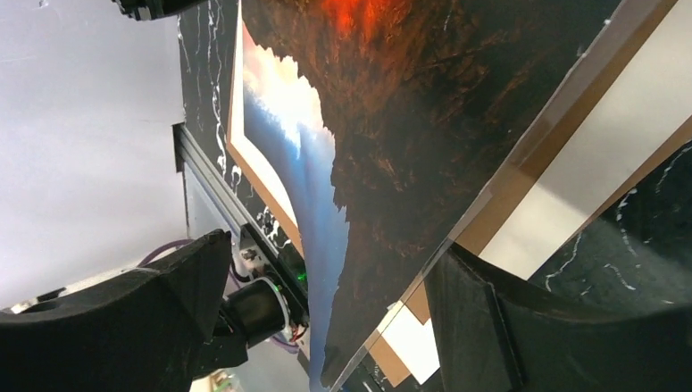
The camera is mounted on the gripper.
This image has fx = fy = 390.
Find the depth of the point at [203, 136]. [millimeters] Number only.
500
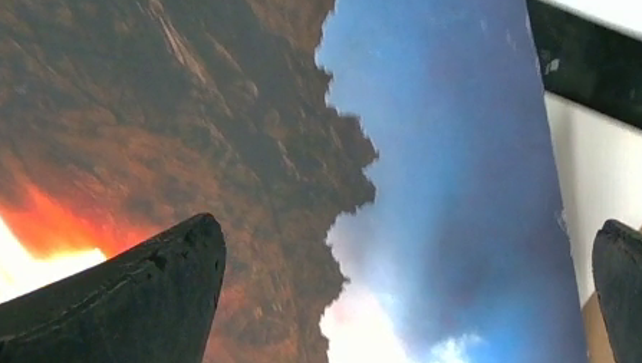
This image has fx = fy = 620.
Find the depth of the point at [532, 289]. [millimeters] Number only.
188
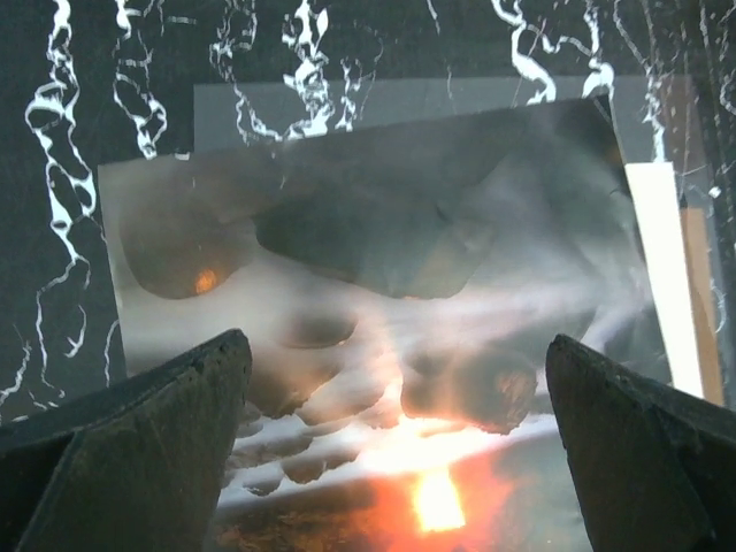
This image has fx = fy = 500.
Find the depth of the point at [614, 136]. [millimeters] Number only.
290
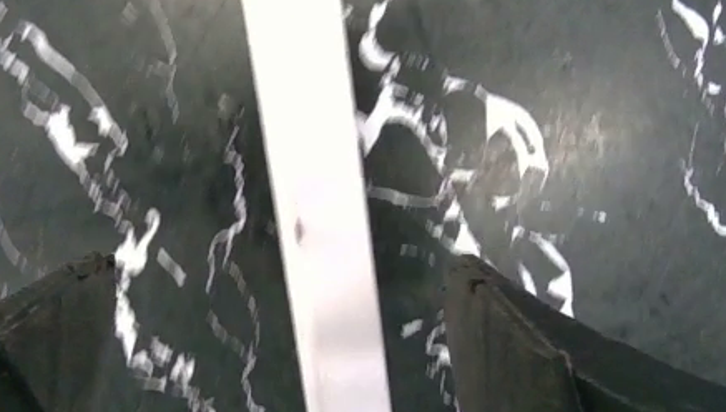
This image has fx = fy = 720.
Find the depth of the point at [421, 397]. [millimeters] Number only.
226
